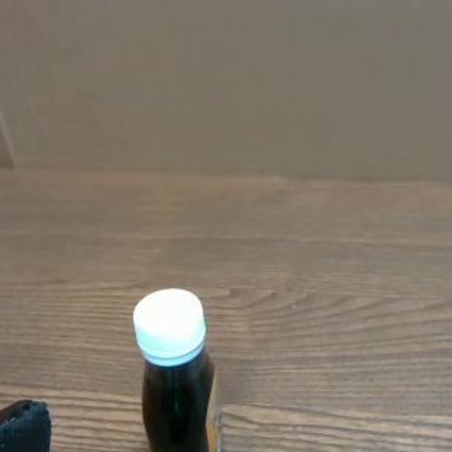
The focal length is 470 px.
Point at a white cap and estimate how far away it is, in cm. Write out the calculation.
Pixel: (170, 323)
Edge pixels: (163, 289), (176, 364)
Span in pixels = √((176 - 163)² + (364 - 289)²) = 76 px
True span ≈ 3.4 cm
Depth = focal length · true span / span in pixels = 470 · 3.4 / 76 = 21.0 cm
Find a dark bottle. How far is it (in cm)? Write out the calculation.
Pixel: (181, 417)
Edge pixels: (143, 400), (218, 392)
Span in pixels = √((218 - 143)² + (400 - 392)²) = 75 px
True span ≈ 3.4 cm
Depth = focal length · true span / span in pixels = 470 · 3.4 / 75 = 21.3 cm
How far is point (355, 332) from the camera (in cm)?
35.4
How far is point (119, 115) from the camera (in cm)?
58.4
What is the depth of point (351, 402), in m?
0.299
